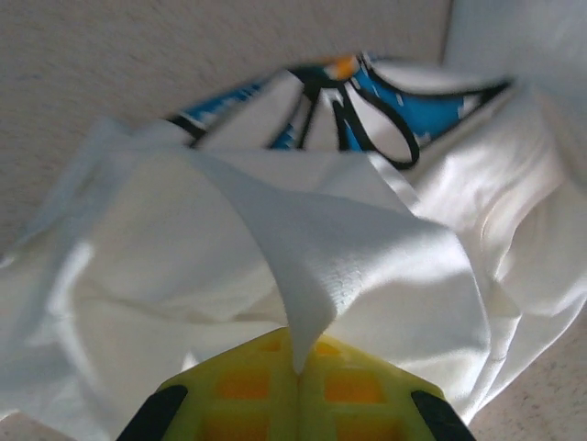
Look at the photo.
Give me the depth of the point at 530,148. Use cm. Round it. 21
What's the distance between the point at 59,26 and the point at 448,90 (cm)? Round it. 31
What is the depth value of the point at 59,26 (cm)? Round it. 30
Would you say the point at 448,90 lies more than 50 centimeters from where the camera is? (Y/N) N
